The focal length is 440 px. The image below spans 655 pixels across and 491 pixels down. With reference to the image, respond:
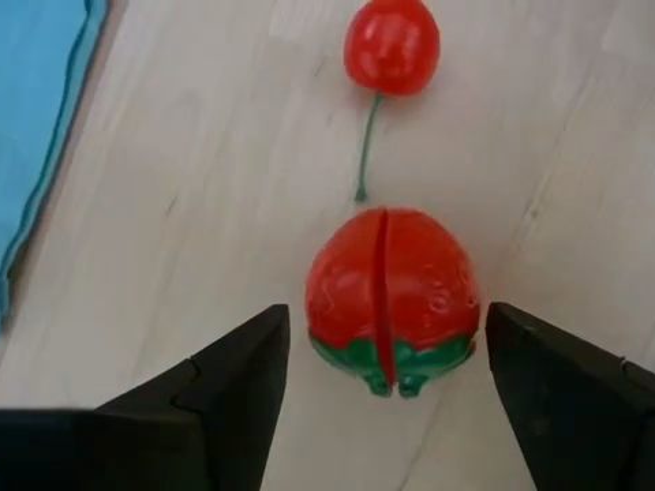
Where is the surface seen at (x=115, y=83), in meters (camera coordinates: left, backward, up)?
(0.068, -0.144, 0.052)

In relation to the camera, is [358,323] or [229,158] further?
[229,158]

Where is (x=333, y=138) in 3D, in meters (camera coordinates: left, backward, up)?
(-0.002, -0.134, 0.032)

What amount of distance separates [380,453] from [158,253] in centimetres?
9.4

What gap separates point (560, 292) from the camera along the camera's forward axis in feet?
0.415

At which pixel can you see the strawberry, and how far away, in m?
[390,296], 0.093 m

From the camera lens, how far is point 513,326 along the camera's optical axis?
0.089m

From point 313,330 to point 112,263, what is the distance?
0.081 metres

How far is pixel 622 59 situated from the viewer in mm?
122

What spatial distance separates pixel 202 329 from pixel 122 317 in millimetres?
28

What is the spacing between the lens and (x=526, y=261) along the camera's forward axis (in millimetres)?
128

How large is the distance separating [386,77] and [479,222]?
0.049 m

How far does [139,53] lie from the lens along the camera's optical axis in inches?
5.60

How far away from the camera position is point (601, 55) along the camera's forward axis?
4.84 inches

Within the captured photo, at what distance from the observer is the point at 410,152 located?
131 millimetres

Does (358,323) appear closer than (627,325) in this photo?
Yes

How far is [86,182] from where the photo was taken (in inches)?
5.75

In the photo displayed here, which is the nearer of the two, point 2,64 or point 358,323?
point 358,323
